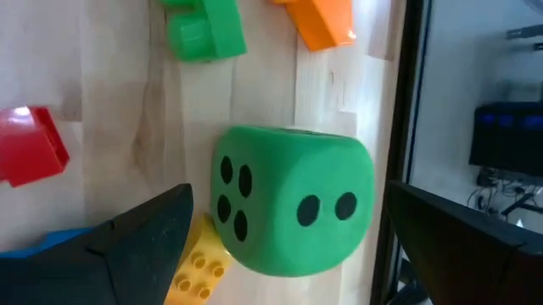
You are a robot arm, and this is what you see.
Query: Would a leftward swipe starting at the green block at (293, 187), as seen by the camera, head toward the yellow block at (206, 258)? Return JSON.
Result: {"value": "yes"}
Query: If the green block at (293, 187) and the red block at (35, 158) were packed in a box in reverse order from how the photo shows them, which side would the red block at (35, 158) be on, right or left? Return JSON.
Result: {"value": "right"}
Query: Scanning the image column by column from left to right, which do you reach first, the yellow block at (206, 258) or the red block at (35, 158)? Return JSON.
Result: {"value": "the red block"}
Query: If the robot must leave behind whichever item appears nearer the top of the photo, which of the red block at (35, 158) or the yellow block at (206, 258) does it take? Return JSON.
Result: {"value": "the yellow block"}
